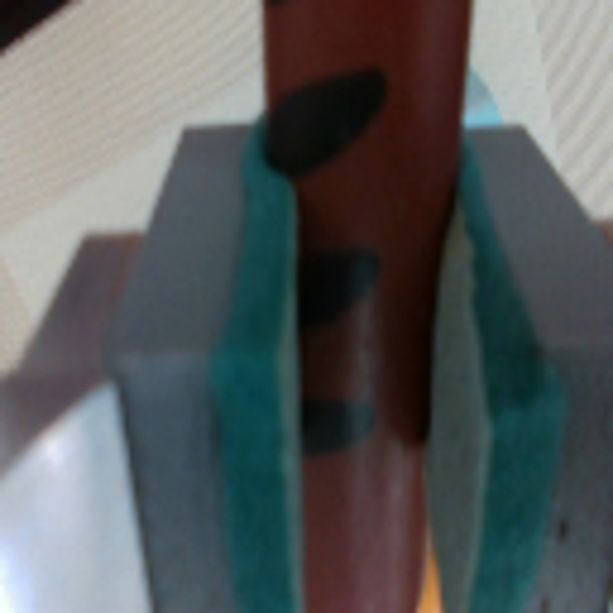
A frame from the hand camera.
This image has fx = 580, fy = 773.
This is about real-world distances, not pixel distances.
### Distance between the spot at pixel column 45, row 55 and the spot at pixel column 55, row 232 please
45 mm

### Estimate the distance between the camera and the spot at pixel column 88, row 155.
197 mm

### what depth is the spot at pixel column 40, row 213 at
202 mm

### How far into the scene is the spot at pixel column 131, row 83, counting from the camera?
190 mm

### the depth at the spot at pixel column 55, row 251?
207 mm

